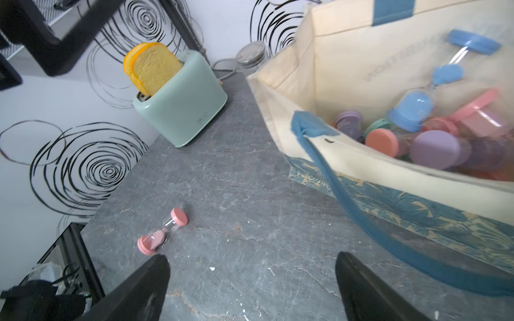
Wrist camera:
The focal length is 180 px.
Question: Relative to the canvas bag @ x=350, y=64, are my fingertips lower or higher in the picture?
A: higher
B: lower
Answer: B: lower

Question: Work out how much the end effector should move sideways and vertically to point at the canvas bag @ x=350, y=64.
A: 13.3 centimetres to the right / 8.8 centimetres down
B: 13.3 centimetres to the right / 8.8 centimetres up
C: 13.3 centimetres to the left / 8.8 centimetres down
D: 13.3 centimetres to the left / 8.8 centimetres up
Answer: B: 13.3 centimetres to the right / 8.8 centimetres up

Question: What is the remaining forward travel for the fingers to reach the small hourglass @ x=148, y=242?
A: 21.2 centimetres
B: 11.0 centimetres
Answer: A: 21.2 centimetres

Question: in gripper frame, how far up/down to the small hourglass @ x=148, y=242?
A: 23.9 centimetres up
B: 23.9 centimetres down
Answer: B: 23.9 centimetres down

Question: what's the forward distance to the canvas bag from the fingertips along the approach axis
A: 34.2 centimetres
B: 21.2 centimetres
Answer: B: 21.2 centimetres

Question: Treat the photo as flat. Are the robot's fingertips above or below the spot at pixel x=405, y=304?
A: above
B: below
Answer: A: above

